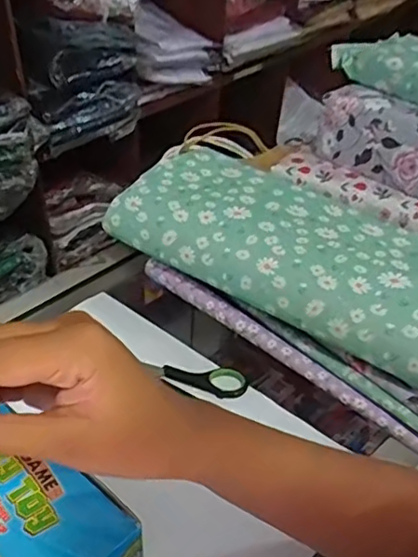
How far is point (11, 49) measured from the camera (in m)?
1.01

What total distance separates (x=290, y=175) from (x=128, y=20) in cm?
66.7

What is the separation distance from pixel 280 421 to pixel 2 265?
0.84 m

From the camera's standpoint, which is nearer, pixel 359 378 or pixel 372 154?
pixel 359 378

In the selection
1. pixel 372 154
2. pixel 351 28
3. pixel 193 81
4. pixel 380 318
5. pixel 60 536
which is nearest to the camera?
pixel 60 536

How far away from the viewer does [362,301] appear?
17.71 inches

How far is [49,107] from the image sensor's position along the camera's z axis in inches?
42.39

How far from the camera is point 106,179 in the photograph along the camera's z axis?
133.3 centimetres

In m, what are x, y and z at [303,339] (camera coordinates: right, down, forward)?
(0.079, 0.055, 0.496)

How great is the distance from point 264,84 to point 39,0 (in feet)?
2.18

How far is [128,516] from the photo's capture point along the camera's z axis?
0.933 ft

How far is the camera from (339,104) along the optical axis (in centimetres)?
58.6

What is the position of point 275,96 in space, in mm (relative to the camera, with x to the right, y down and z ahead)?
(155, -437, 1599)

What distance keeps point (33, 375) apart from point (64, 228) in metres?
1.11

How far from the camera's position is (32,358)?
0.20 m

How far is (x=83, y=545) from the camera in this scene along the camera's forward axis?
0.27m

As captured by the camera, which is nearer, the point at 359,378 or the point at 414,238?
the point at 359,378

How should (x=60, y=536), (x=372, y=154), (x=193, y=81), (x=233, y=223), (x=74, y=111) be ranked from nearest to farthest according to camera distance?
(x=60, y=536), (x=233, y=223), (x=372, y=154), (x=74, y=111), (x=193, y=81)

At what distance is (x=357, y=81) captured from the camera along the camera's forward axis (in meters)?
0.60

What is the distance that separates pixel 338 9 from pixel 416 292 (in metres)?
1.28

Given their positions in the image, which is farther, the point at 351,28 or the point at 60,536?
the point at 351,28

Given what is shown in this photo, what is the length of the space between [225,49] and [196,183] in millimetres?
888

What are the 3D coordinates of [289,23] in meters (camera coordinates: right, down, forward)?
(0.169, -0.554, 1.477)
